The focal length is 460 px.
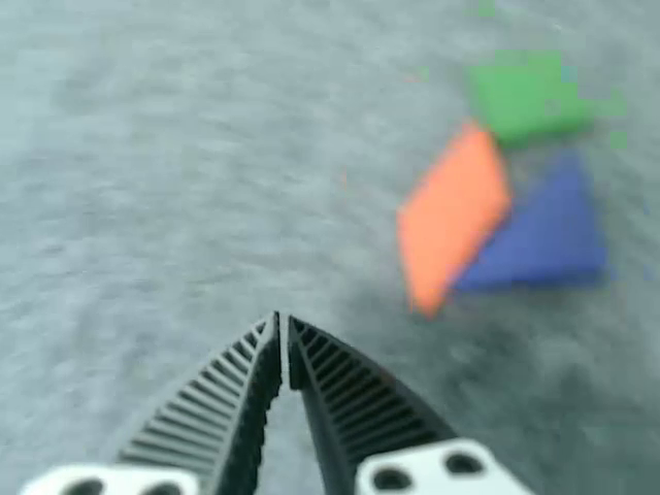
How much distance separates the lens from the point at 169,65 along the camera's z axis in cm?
22.2

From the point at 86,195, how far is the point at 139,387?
93mm

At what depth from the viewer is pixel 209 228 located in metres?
0.186

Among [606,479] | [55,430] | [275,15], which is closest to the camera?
[606,479]

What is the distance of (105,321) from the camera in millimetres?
186

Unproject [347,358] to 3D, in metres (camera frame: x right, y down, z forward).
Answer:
(0.005, 0.026, 0.109)

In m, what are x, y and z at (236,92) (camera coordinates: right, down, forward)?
(-0.040, -0.070, 0.207)

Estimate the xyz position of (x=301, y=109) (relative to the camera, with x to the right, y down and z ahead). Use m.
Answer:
(-0.011, -0.059, 0.198)

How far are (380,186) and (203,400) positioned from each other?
4.47 inches

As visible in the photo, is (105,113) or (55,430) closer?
(55,430)

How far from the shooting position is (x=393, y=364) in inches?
6.28

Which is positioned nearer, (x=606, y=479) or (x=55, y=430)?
(x=606, y=479)

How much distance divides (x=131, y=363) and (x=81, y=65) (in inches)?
6.28

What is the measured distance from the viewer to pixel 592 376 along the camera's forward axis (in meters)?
0.145

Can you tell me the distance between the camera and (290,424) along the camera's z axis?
157 mm

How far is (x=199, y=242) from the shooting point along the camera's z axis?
0.185m

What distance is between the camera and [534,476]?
14.0 cm

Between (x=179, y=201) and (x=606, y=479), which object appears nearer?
(x=606, y=479)

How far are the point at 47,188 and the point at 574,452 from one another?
0.770 ft

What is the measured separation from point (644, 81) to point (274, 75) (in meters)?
0.146

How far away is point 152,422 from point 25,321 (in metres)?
0.145

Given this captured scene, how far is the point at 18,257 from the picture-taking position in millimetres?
206

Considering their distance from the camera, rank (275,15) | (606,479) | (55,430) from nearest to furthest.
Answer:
(606,479) < (55,430) < (275,15)
